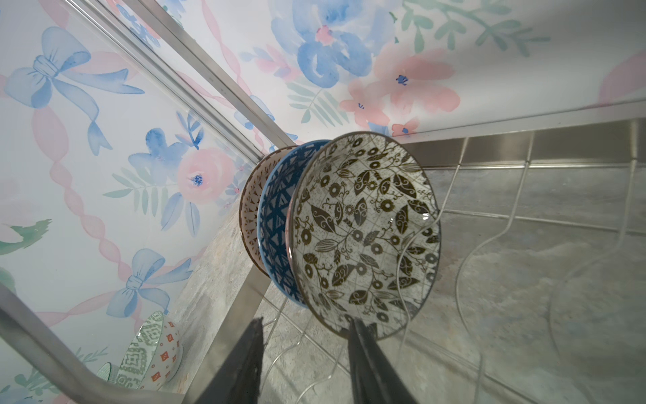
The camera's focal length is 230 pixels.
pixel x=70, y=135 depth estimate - 42cm
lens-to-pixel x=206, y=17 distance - 33cm
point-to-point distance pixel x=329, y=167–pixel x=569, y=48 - 20cm
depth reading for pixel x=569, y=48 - 17cm
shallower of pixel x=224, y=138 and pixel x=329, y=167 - Pixel x=329, y=167
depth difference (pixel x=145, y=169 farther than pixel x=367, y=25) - 27cm
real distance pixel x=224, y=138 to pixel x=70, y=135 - 29cm
